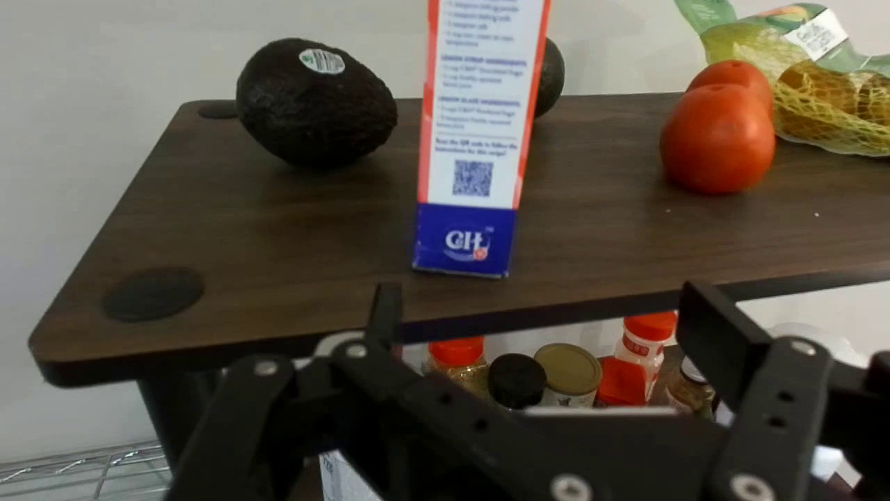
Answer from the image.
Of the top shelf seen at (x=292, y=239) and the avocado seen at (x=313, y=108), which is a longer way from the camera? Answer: The avocado.
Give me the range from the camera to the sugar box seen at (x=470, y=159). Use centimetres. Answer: 18.6 centimetres.
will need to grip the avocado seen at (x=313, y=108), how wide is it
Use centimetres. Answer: 8.1 centimetres.
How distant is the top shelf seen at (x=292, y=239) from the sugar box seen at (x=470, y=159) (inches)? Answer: 3.5 inches.
